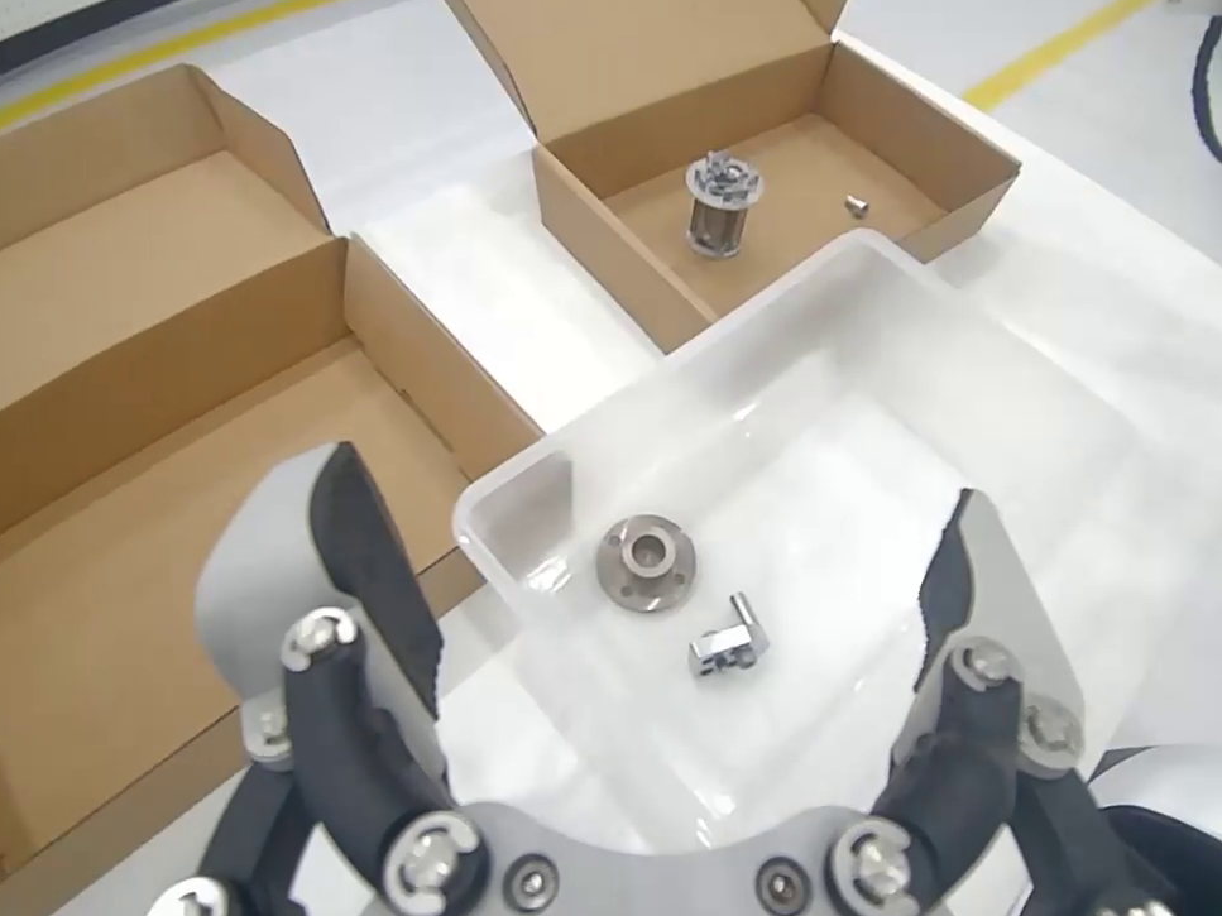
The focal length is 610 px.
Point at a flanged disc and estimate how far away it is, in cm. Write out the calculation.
Pixel: (650, 562)
Edges: (595, 564), (695, 564)
Span in pixels = 695 - 595 = 100 px
Physical span ≈ 5.7 cm
Depth = focal length × physical span / span in pixels = 610 × 5.7 / 100 = 34.8 cm
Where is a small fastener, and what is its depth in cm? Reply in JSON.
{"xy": [857, 204], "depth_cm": 50.3}
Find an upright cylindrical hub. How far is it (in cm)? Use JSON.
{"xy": [720, 206], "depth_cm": 41.9}
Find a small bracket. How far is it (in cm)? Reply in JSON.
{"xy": [731, 646], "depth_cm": 31.4}
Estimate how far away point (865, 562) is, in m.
0.358
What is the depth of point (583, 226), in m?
0.416
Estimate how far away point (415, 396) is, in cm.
37.2
